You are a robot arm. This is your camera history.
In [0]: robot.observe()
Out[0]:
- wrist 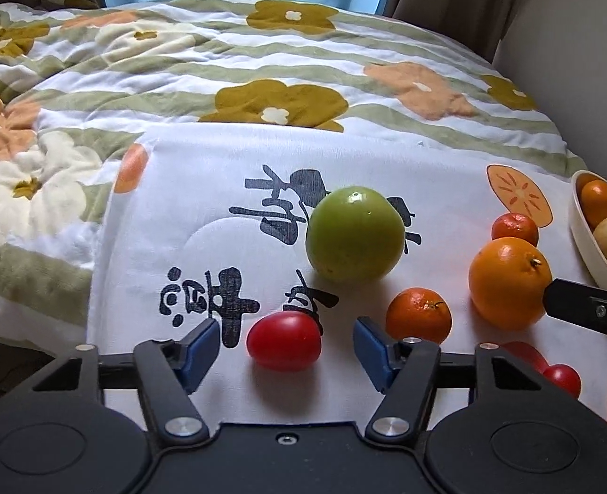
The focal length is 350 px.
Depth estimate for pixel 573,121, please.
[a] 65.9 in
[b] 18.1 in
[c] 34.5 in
c
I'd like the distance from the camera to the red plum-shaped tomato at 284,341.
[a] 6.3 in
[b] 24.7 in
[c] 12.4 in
a
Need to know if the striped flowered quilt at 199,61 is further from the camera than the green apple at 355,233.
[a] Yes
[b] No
a
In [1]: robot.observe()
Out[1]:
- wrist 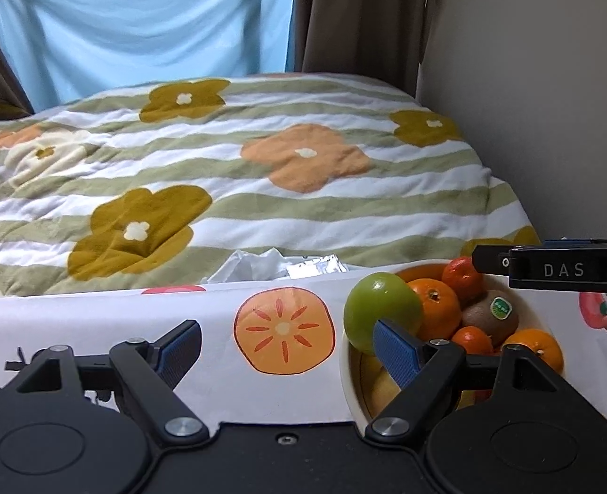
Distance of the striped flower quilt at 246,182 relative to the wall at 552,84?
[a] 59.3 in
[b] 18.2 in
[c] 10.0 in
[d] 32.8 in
d
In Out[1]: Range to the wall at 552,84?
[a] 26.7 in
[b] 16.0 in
a
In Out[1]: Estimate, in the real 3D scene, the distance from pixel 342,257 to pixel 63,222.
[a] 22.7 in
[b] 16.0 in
a
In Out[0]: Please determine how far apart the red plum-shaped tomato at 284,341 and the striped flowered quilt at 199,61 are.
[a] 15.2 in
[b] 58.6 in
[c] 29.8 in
c
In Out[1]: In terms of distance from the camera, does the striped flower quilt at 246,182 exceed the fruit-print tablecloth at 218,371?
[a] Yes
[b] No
a
